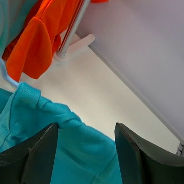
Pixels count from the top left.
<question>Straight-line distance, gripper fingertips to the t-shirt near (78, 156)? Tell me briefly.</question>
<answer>Distance is 45mm.</answer>
